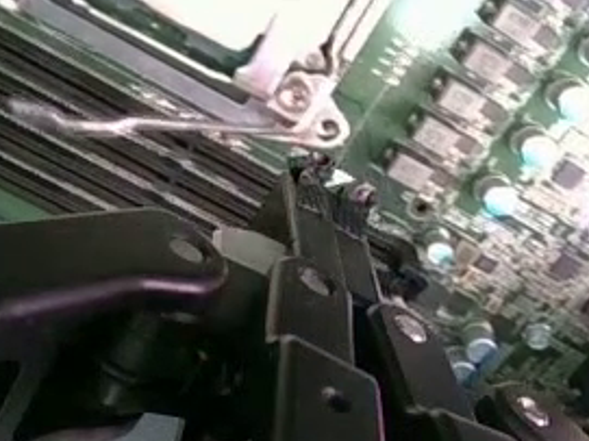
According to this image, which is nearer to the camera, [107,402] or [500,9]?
[107,402]

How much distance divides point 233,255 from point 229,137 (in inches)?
3.44

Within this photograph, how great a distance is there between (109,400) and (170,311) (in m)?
0.014

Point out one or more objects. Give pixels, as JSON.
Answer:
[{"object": "thin wire locking lever", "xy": [161, 129]}]

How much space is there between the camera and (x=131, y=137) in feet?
0.688

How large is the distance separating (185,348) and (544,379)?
0.539 ft

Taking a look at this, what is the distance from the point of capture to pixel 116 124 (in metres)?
0.208

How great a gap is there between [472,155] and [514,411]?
10.7 centimetres

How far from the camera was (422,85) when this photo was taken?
0.687ft

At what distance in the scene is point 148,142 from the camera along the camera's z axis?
211 millimetres

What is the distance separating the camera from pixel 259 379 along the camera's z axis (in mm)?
99

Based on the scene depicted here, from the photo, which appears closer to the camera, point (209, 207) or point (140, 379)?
point (140, 379)

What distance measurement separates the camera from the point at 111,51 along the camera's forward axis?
203 millimetres

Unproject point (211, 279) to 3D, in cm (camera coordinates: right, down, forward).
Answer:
(-1.1, 0.8, 11.1)

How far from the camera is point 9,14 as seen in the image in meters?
0.198

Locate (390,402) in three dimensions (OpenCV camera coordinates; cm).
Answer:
(1.2, 2.4, 11.2)

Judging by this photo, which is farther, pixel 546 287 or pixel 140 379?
pixel 546 287

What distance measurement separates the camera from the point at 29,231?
0.327 ft
